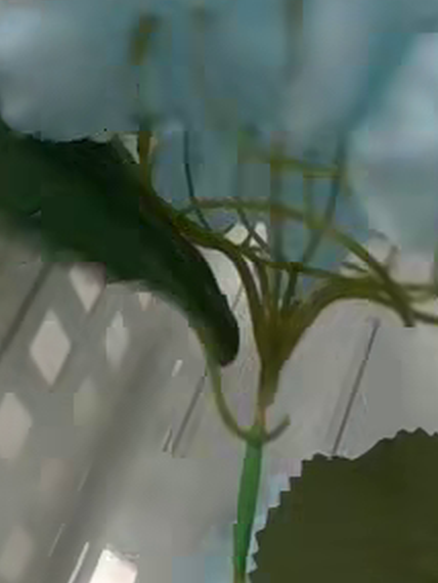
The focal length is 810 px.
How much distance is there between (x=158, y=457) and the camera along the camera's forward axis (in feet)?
0.899

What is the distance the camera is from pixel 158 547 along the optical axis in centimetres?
25.7

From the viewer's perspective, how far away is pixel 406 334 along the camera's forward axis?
292mm

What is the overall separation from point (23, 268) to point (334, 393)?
12.7cm

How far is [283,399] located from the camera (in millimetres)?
281

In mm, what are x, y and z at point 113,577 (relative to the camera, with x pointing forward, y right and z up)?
(252, -34, -93)

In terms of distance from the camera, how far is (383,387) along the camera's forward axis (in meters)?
0.281

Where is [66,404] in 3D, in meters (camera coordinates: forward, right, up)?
(0.238, -0.046, -0.034)

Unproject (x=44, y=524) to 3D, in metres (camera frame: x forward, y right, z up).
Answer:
(0.243, -0.055, -0.073)

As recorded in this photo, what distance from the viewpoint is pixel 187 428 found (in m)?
0.279

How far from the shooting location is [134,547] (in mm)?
257

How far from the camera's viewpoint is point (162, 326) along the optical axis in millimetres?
296

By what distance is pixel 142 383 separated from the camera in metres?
0.283
